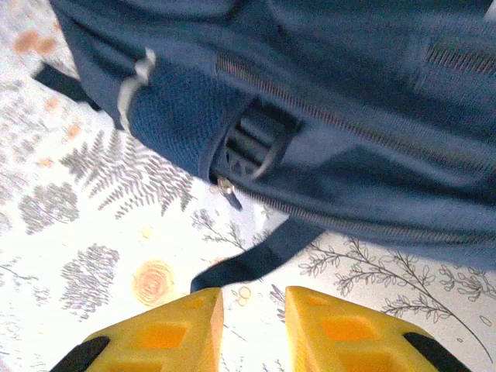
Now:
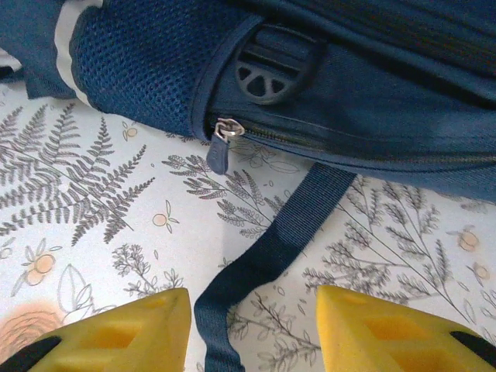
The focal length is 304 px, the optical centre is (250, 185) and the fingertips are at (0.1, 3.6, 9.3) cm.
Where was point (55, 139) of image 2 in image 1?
[130, 148]
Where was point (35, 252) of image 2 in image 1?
[141, 226]
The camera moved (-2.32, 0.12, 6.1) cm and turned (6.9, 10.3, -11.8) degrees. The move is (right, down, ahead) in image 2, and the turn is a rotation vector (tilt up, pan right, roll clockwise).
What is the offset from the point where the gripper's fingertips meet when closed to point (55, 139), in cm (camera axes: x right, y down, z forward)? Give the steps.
Match in image 1: (130, 148)
Lens distortion: small, but the parallax is too slight for a reliable depth
Depth ~ 21.1 cm
Right of the camera ~ -13.7 cm
Down from the camera ~ -3.3 cm
From the fingertips = (right, down, depth) - fingertips = (-13.7, -3.3, 21.1) - (0.1, 3.6, 9.3) = (-13.8, -6.9, 11.8) cm
Between the fingers? no
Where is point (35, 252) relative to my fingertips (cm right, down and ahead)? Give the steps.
Match in image 1: (141, 226)
Lens distortion: small, but the parallax is too slight for a reliable depth
Depth ~ 17.2 cm
Right of the camera ~ -12.4 cm
Down from the camera ~ 3.8 cm
From the fingertips = (right, down, depth) - fingertips = (-12.4, 3.8, 17.2) - (0.1, 3.6, 9.3) = (-12.5, 0.2, 7.9) cm
Between the fingers? no
